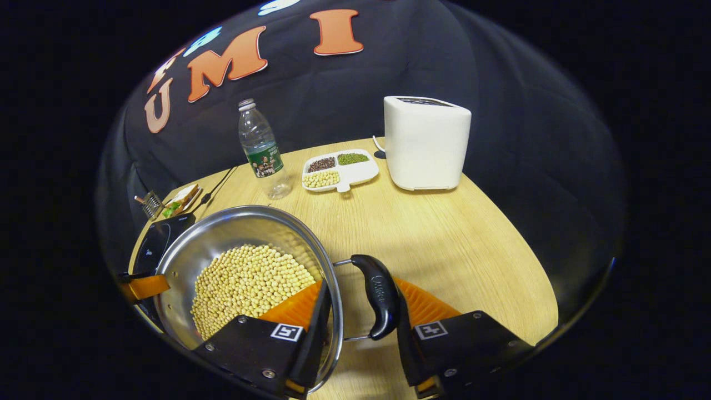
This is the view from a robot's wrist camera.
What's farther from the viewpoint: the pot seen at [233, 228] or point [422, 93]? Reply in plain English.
Comparing point [422, 93] and the pot seen at [233, 228], the more distant object is point [422, 93].

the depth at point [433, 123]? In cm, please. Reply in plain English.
In this image, the depth of point [433, 123] is roughly 20.1 cm.

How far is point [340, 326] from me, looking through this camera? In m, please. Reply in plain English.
Point [340, 326] sits 0.087 m from the camera.

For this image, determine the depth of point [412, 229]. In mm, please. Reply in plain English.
The estimated depth of point [412, 229] from the camera is 238 mm.

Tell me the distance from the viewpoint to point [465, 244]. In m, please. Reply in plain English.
The distance between the lens and point [465, 244] is 0.203 m.

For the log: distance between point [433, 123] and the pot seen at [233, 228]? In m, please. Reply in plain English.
Straight-line distance, point [433, 123] to the pot seen at [233, 228]: 0.311 m.

